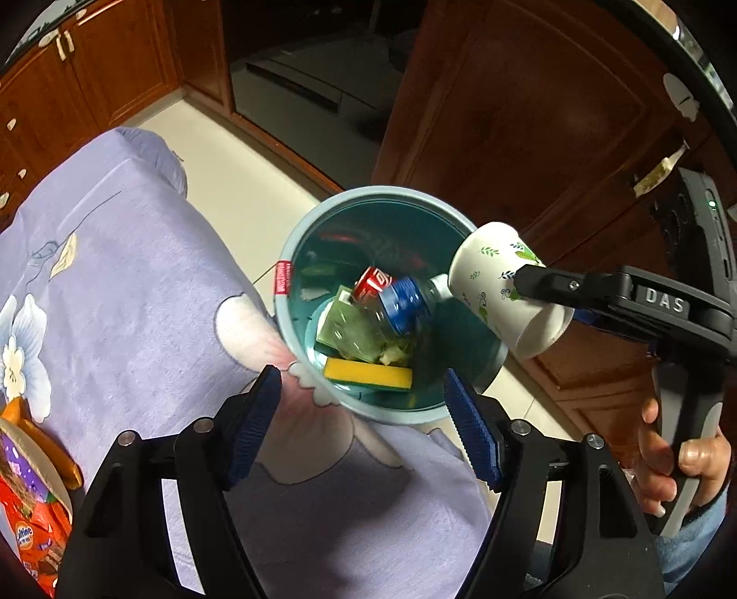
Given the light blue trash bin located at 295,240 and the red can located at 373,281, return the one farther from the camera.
the red can
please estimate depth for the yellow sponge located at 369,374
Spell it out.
three hundred forty-six millimetres
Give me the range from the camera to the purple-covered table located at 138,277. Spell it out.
one hundred fifty-eight millimetres
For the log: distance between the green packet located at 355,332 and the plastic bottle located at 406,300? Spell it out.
eighty-nine millimetres
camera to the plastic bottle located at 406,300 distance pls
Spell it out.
three hundred seventy millimetres
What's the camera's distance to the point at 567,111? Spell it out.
two hundred twelve millimetres
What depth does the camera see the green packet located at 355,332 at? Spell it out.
four hundred five millimetres
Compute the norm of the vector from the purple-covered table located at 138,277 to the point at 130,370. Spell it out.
sixty-seven millimetres
